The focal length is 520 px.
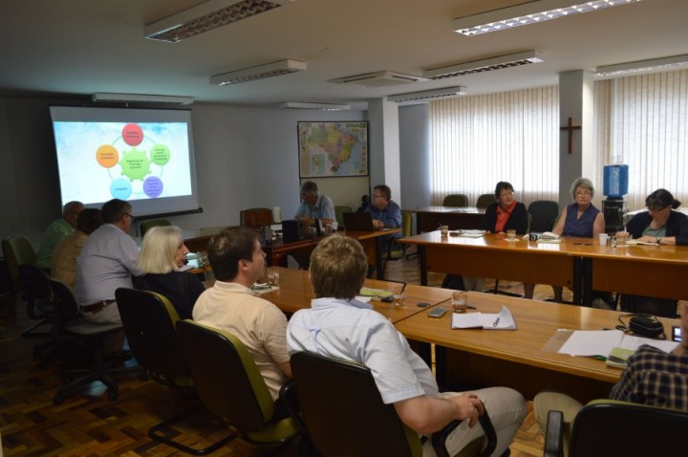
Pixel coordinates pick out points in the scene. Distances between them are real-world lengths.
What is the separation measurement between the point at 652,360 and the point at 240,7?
3.00m

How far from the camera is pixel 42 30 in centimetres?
373

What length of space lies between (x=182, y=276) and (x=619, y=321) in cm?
221

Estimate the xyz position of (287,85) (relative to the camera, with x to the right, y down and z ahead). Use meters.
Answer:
(-0.75, -1.88, 6.86)

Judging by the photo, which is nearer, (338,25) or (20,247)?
(338,25)

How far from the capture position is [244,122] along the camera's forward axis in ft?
30.0

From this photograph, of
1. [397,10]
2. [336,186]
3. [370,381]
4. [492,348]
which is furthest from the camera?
[336,186]

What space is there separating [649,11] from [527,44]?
3.92 ft

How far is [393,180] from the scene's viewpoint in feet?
29.3

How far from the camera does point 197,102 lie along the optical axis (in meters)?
8.33

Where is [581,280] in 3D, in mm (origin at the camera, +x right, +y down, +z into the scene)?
(1926, 422, 4230)

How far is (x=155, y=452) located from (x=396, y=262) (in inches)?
220

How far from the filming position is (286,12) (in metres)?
3.60

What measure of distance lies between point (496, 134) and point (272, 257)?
539cm

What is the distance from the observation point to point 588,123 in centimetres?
702

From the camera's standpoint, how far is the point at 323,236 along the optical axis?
19.3ft

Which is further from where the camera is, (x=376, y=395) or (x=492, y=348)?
(x=492, y=348)

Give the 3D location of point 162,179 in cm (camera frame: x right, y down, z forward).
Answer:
(-274, -74, 789)

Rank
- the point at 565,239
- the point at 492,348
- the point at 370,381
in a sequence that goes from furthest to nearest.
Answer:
the point at 565,239 > the point at 492,348 > the point at 370,381

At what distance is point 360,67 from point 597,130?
421cm

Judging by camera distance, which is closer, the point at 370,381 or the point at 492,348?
the point at 370,381

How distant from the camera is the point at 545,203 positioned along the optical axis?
6.80 metres

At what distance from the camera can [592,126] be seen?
24.3 ft
